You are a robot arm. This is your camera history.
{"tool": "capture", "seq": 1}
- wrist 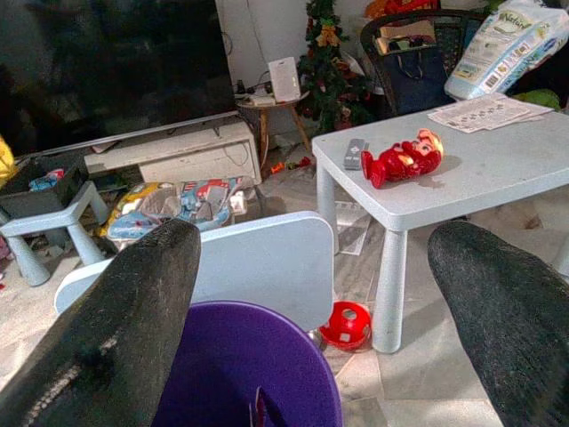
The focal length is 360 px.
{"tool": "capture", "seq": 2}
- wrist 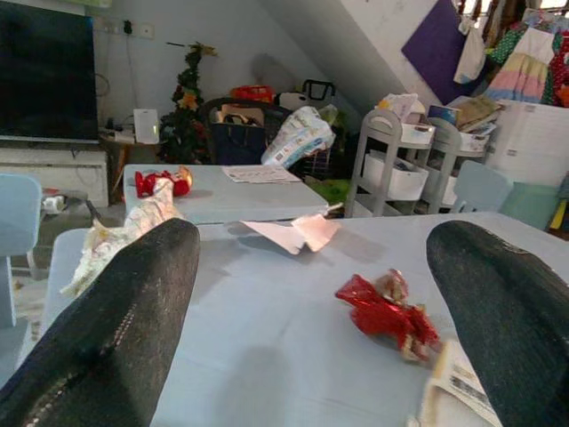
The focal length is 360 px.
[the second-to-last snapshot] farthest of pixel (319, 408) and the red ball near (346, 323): the red ball near (346, 323)
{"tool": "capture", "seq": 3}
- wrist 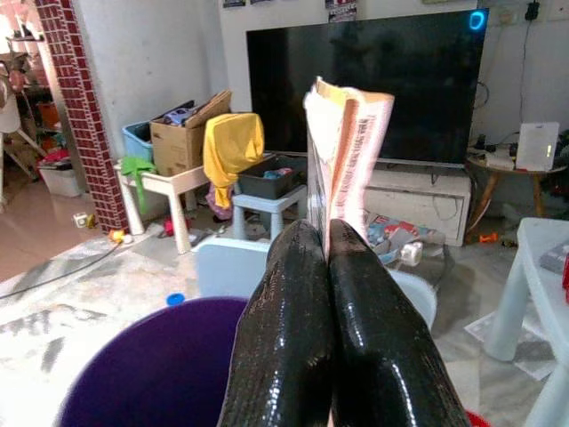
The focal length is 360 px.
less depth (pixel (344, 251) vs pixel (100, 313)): pixel (344, 251)
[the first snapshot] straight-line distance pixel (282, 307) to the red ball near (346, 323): 57 cm
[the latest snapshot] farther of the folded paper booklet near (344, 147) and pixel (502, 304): pixel (502, 304)
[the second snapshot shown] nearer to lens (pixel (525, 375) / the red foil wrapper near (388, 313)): pixel (525, 375)
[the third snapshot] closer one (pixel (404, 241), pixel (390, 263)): pixel (390, 263)
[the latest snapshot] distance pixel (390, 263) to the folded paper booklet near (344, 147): 103 cm
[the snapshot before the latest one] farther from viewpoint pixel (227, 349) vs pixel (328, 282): pixel (328, 282)
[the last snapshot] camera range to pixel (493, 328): 107 cm
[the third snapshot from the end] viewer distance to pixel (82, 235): 133 cm
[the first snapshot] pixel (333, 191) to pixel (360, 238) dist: 30 cm
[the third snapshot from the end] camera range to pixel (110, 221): 148 cm
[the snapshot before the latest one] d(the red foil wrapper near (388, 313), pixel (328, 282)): 10 cm
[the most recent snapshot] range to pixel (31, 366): 116 cm
